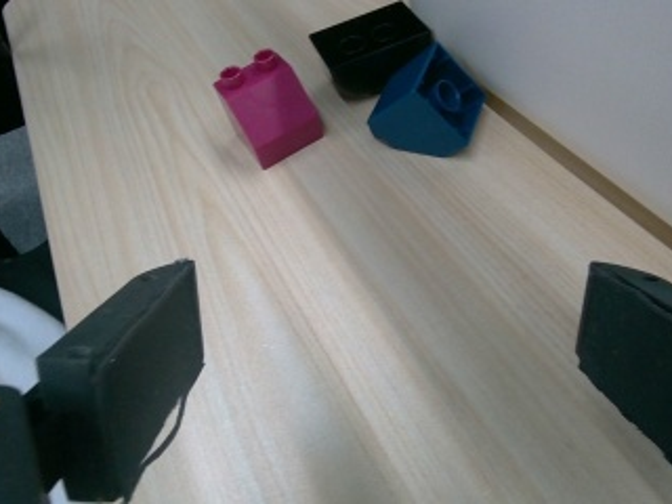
Query: Estimate the width of the magenta block at pixel column 276, row 120: is it above 10 mm?
Result: yes
Query: The magenta block at pixel column 276, row 120 is the destination. Which way should the blue block at pixel column 427, row 110 be pushed: left or right?
Result: left
